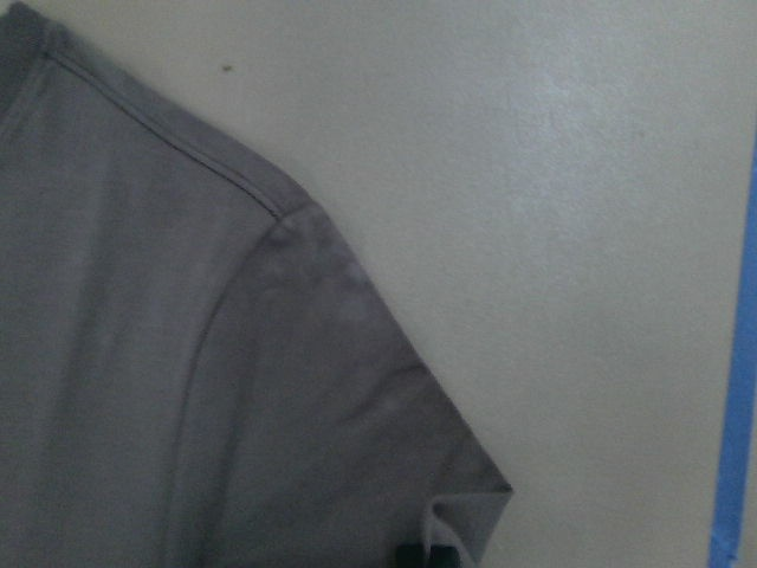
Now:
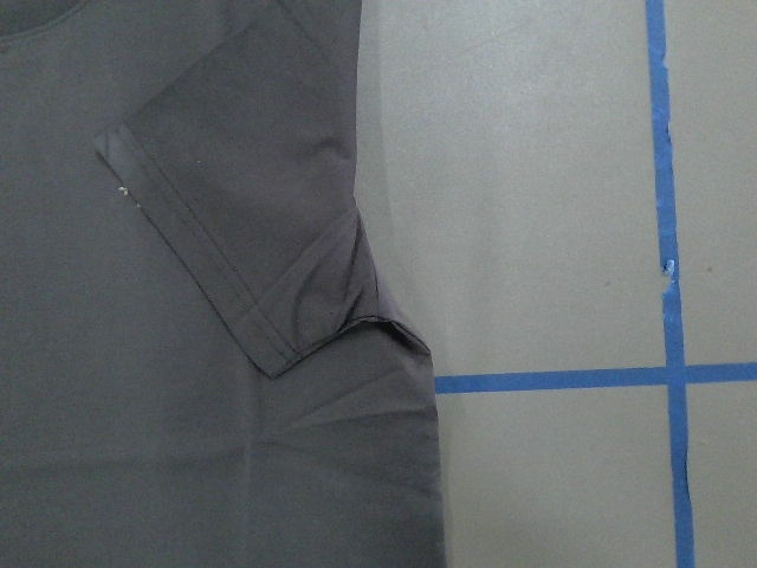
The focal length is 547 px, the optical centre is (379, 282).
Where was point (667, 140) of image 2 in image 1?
out of view
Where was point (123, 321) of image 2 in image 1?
out of view
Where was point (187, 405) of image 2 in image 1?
out of view
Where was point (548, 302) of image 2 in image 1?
out of view
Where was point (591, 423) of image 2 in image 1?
out of view
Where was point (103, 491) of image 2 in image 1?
out of view
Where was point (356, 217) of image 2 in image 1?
out of view
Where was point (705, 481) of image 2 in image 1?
out of view
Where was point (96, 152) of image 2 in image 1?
out of view
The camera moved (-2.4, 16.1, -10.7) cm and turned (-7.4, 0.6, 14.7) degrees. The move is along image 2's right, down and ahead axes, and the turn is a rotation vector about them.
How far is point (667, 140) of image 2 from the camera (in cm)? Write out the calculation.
Same point in image 1: out of view, so can't triangulate
Depth by eye ≈ 30.2 cm
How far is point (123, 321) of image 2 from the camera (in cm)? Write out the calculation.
Same point in image 1: out of view, so can't triangulate
Depth by eye ≈ 31.8 cm
